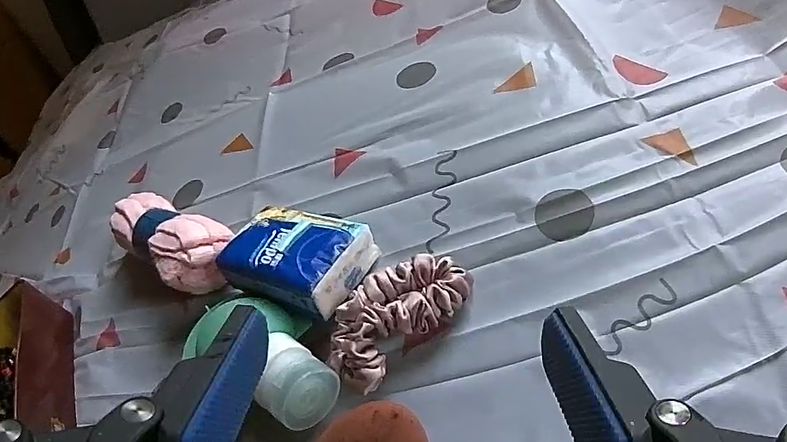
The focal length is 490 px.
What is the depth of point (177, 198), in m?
0.366
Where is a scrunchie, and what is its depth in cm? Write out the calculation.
Position in the image: (413, 296)
Endpoints: (332, 367), (451, 260)
Apparent span = √((451 − 332)² + (367 − 260)²) = 160 px
Real span ≈ 7.5 cm
Distance = focal length × real span / apparent span = 490 × 7.5 / 160 = 23.0 cm
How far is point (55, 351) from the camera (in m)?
0.272
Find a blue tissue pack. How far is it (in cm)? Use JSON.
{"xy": [303, 261], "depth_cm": 23.5}
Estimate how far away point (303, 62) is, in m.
0.441
